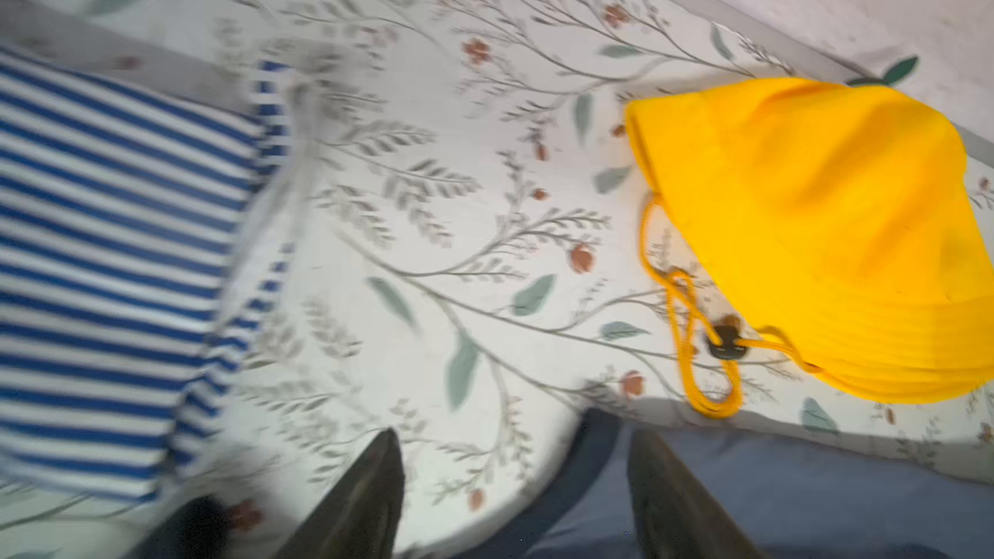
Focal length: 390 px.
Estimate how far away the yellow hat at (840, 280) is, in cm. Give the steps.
Actual size ≈ 19.4 cm
Edges: (776, 79), (879, 400)
Apparent size = √((879 - 776)² + (400 - 79)²) = 337 px
Distance = focal length · actual size / apparent size = 390 · 19.4 / 337 = 22.5 cm
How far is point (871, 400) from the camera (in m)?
0.242
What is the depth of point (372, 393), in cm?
19.3
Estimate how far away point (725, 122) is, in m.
0.224
